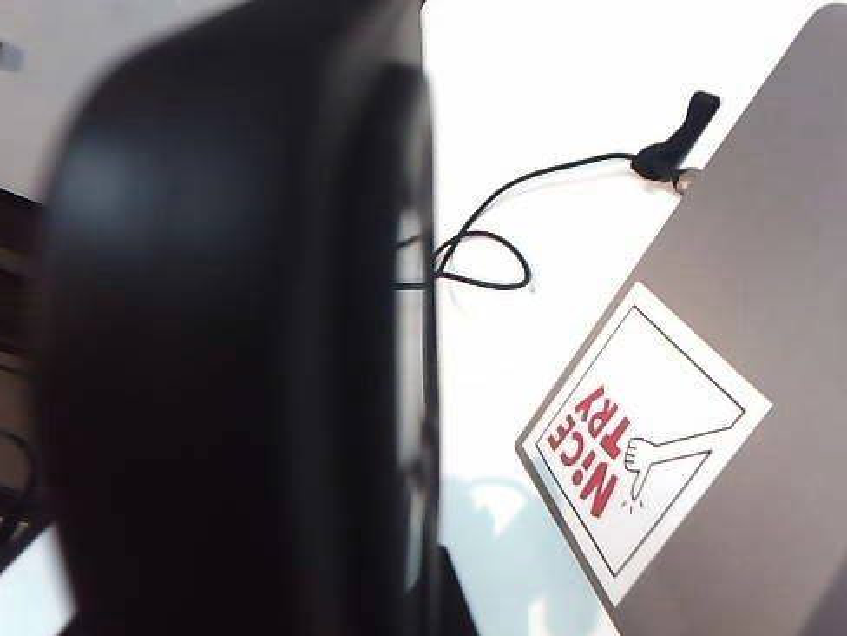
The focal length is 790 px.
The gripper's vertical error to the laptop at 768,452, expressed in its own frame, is 3.8 inches down.
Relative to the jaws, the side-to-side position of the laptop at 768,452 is 4.0 inches right.
